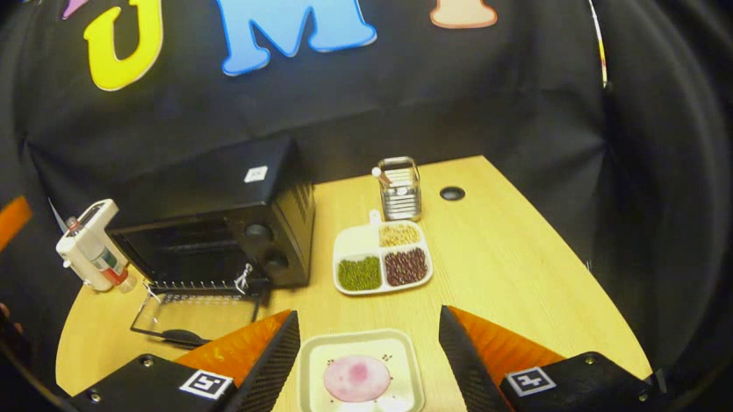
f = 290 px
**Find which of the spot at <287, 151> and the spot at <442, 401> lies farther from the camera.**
the spot at <287, 151>

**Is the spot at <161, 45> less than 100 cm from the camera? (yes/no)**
yes

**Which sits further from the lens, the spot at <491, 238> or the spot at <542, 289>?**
the spot at <491, 238>

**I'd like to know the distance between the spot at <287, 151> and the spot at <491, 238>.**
39.1 cm

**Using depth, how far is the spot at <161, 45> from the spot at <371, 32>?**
49.2 cm

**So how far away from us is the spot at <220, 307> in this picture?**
40.8 cm

